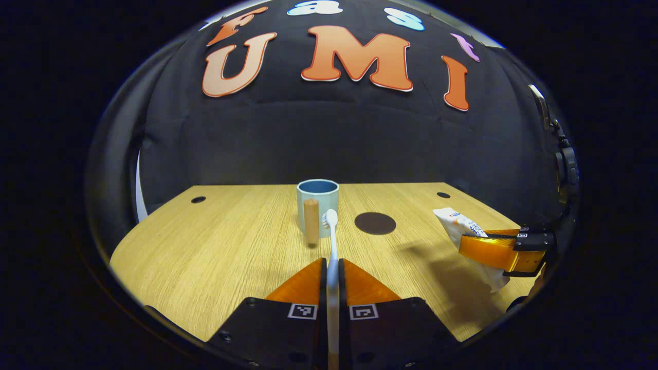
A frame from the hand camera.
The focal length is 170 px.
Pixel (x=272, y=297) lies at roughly 7.8 cm from the camera.
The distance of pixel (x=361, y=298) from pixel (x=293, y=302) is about 4.0 cm.
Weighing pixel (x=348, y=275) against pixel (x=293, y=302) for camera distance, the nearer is pixel (x=293, y=302).
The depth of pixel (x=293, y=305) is 6.4 cm.
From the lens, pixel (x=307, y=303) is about 7.2 cm away.
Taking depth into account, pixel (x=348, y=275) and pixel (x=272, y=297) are 5.9 cm apart.
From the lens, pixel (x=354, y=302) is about 7.3 cm away.
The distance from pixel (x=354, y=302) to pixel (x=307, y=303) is 2.7 cm.
